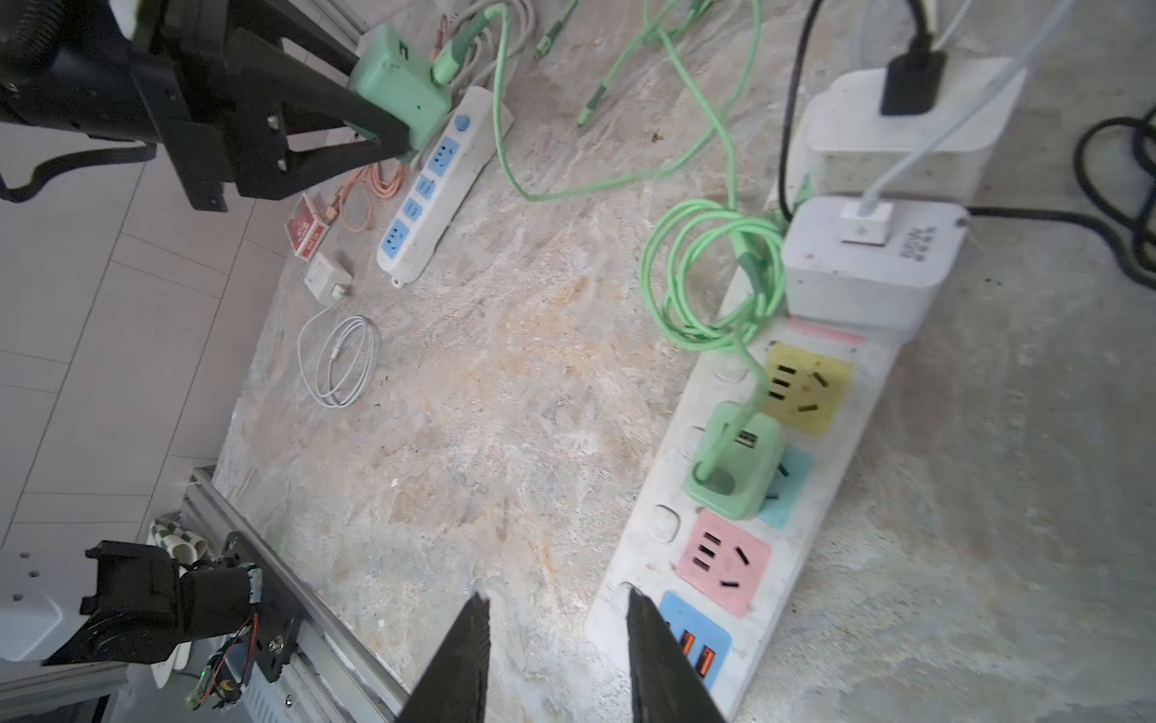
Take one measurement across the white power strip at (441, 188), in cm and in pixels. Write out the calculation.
Physical size ≈ 5.4 cm
Edge pixels: (418, 175), (462, 200)
Apparent size = sqrt((462 - 418)^2 + (200 - 175)^2) = 51 px
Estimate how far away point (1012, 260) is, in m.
0.18
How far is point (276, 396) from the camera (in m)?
0.56
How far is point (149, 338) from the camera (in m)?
0.60
